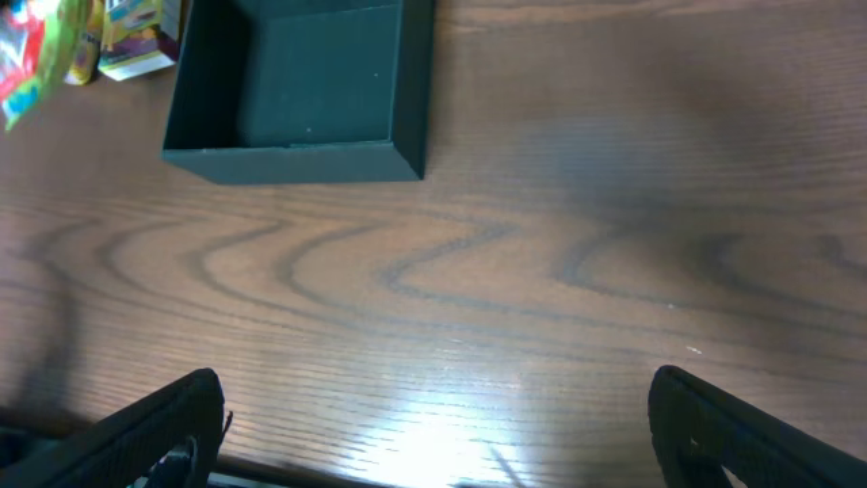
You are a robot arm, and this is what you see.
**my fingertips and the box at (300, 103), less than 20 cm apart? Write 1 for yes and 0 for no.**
0

